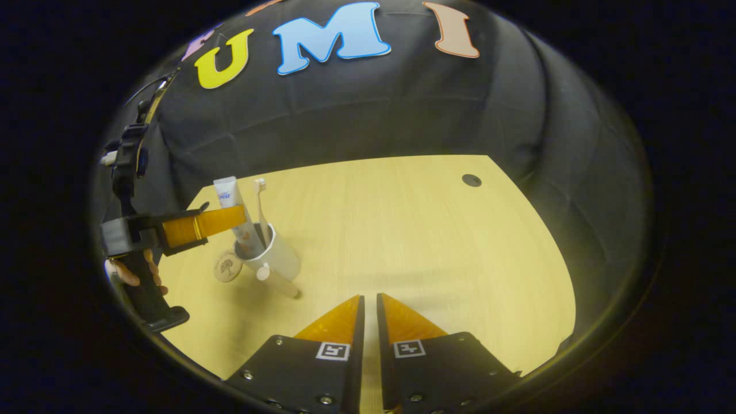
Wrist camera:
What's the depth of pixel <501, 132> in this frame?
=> 46.7cm.
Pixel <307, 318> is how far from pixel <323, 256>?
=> 12.5cm.
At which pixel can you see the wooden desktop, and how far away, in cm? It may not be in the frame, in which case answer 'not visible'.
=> <402, 230>, 33.4cm
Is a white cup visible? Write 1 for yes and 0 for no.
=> 1
